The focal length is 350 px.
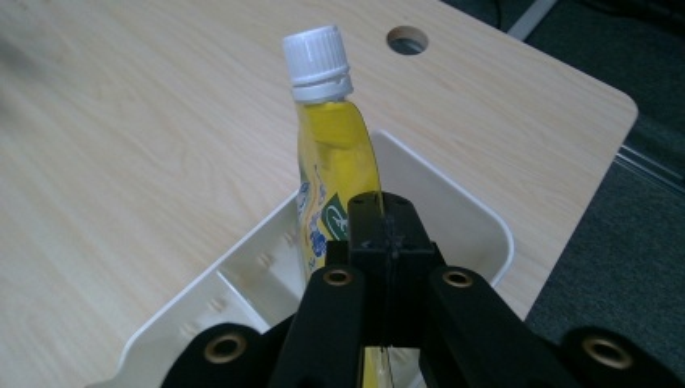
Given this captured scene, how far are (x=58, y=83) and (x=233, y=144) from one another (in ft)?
0.72

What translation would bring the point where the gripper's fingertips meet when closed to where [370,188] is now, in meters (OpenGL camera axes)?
(0.001, 0.008, -0.014)

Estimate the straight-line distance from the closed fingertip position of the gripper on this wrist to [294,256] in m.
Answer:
0.20

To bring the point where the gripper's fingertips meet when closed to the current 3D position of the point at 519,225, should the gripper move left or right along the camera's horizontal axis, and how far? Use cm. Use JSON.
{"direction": "right", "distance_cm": 15.0}

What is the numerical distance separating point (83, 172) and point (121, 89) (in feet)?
0.34

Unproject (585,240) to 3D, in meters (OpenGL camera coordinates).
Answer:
(0.728, -0.138, -1.042)

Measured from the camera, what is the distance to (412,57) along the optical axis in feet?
1.31

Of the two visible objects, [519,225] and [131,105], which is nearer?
[519,225]

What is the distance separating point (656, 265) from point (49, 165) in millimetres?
1387

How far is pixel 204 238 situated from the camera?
12.04 inches

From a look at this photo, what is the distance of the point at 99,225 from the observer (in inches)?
12.24

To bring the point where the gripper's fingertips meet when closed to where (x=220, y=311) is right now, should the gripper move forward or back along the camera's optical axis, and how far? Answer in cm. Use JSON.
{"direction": "forward", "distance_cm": 16.3}

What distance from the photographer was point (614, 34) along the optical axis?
1.37 metres

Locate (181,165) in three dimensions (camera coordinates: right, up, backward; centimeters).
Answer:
(-15.4, 2.7, -33.7)

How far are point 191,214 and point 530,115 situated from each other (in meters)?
0.35

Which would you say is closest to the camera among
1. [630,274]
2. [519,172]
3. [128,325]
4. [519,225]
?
[128,325]

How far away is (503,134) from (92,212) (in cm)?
39.8

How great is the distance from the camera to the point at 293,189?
0.33 m

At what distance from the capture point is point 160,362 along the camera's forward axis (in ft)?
0.86

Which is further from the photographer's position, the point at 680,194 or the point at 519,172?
the point at 680,194

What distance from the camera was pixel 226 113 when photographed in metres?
0.36

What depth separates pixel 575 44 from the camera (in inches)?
53.09

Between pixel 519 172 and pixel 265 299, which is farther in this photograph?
pixel 519 172

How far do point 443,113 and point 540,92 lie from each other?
0.11 meters

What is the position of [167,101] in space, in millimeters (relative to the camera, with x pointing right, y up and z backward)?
(-185, 98, -371)

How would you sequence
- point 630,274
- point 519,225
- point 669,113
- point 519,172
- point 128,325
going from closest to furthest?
point 128,325 < point 519,225 < point 519,172 < point 630,274 < point 669,113

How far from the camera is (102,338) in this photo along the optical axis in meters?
0.27
